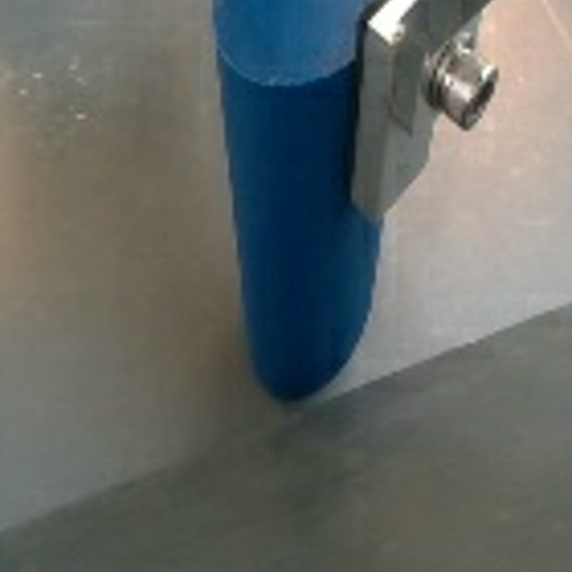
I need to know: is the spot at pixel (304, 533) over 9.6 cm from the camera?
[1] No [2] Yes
2
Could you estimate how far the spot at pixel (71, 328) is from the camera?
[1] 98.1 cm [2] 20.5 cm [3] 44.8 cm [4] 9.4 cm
2
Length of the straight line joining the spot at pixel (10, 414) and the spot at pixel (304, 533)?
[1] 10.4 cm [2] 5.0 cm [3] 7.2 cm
1
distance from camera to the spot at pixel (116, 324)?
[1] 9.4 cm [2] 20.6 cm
2
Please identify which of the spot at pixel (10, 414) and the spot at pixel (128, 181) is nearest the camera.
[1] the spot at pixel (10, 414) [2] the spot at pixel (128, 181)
1
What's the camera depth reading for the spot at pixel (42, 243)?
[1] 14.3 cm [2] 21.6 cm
2
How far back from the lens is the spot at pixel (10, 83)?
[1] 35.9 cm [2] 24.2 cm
2
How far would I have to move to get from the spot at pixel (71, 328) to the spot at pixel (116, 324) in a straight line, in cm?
1.4 cm
